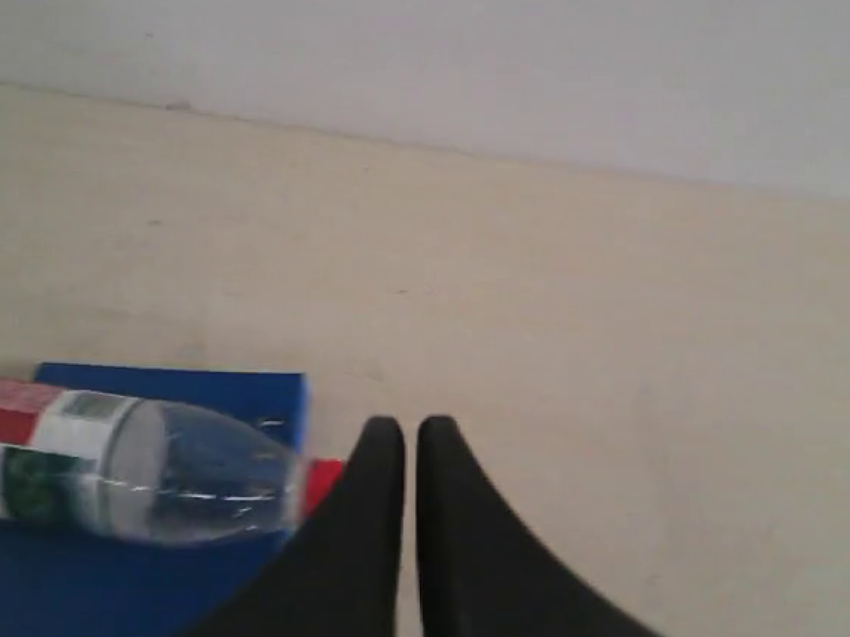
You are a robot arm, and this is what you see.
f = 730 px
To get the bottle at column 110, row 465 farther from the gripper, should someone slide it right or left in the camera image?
Left
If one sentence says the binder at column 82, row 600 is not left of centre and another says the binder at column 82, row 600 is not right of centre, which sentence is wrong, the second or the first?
The first
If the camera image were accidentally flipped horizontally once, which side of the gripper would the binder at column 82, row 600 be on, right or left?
Right
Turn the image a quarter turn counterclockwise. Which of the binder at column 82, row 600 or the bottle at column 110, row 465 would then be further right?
The binder
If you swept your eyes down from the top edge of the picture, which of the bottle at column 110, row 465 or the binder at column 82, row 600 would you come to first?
The bottle
